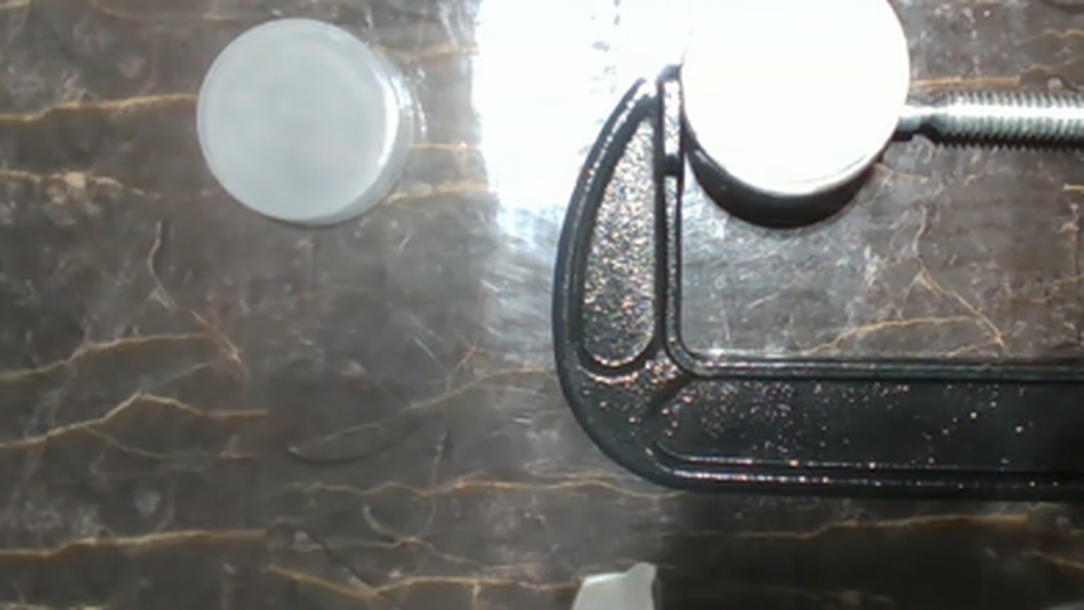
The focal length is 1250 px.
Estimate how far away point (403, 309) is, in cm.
42.2
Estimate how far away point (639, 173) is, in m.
0.403
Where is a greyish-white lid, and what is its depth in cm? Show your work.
Location: (306, 106)
Opposite edges: (209, 75), (398, 170)
Size in pixels = √((398 − 209)² + (170 − 75)²) = 212 px
True size ≈ 6.4 cm
Distance = focal length × true size / size in pixels = 1250 × 6.4 / 212 = 37.7 cm
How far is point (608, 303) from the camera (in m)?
0.408
